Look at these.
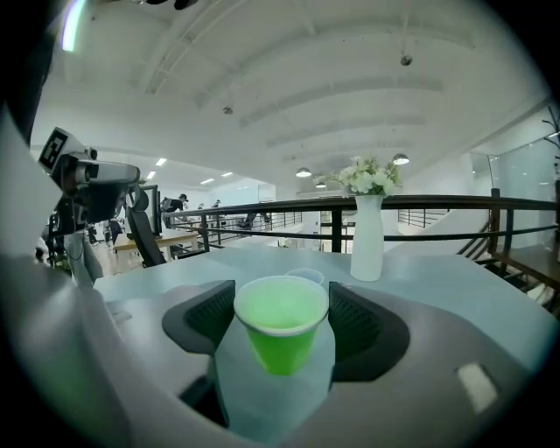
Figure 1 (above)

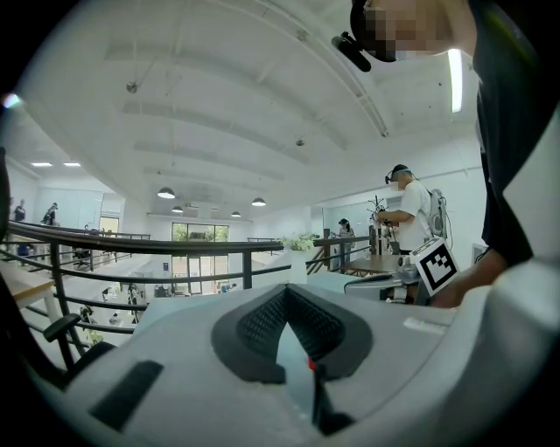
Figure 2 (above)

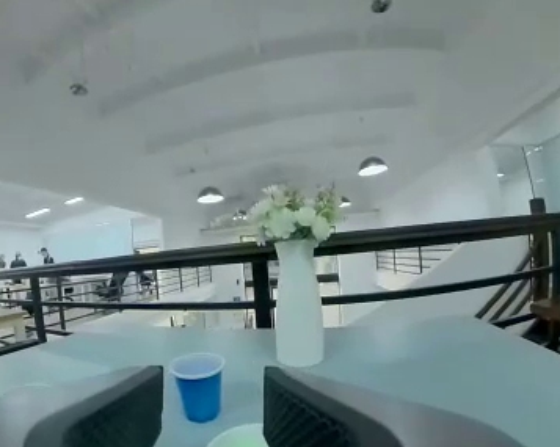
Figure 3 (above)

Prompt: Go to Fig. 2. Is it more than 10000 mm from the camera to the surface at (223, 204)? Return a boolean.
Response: false

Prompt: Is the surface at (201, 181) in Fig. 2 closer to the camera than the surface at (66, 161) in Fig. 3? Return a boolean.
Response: false

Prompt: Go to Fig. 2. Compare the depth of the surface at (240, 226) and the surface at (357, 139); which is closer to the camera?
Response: the surface at (357, 139)

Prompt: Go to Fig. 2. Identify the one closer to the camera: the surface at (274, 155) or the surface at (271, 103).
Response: the surface at (271, 103)

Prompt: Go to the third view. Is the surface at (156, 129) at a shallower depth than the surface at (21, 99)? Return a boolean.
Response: false

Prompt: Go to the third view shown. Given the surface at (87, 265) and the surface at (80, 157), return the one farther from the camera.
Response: the surface at (80, 157)

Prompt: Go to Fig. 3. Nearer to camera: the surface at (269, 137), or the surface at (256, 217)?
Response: the surface at (256, 217)

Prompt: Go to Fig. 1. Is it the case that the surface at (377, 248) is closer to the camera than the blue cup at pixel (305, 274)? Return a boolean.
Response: false

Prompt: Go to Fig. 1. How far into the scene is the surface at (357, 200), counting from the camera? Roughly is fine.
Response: 341 mm

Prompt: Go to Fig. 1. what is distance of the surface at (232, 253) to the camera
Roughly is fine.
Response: 657 mm

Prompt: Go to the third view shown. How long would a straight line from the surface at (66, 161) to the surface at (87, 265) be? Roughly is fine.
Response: 3547 mm

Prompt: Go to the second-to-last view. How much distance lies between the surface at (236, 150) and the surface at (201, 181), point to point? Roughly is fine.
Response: 2124 mm

